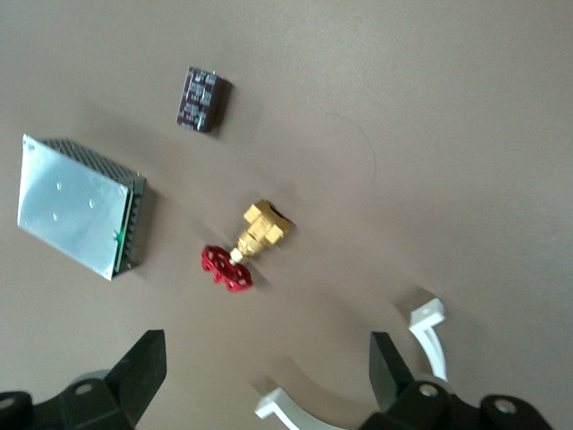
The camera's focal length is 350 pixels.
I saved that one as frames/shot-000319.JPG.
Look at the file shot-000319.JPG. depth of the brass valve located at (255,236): 11.2 in
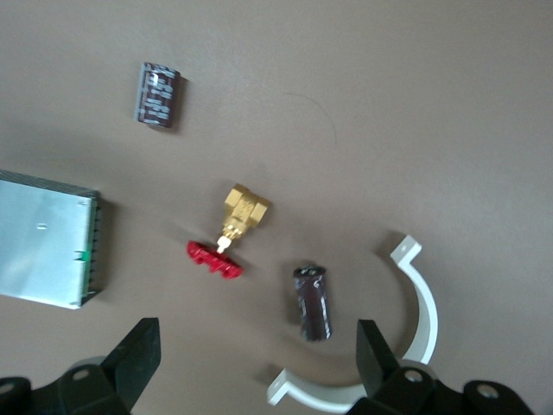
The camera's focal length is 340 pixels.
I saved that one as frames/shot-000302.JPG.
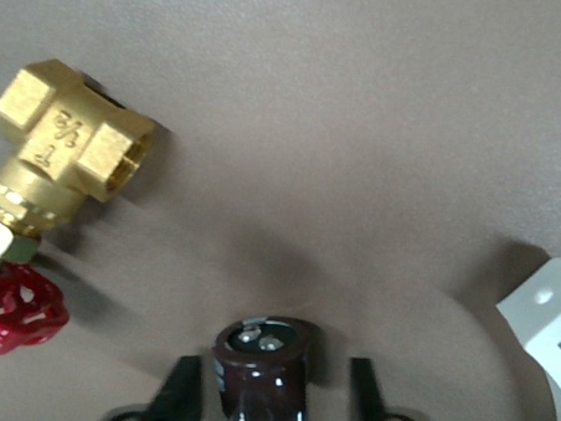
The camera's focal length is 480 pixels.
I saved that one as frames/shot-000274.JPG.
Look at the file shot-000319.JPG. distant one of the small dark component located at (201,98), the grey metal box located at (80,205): the grey metal box
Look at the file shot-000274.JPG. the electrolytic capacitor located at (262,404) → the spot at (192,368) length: 1.1 in
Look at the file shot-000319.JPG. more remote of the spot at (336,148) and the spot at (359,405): the spot at (359,405)
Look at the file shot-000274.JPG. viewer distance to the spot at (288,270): 6.2 in
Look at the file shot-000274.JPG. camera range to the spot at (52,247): 6.3 in
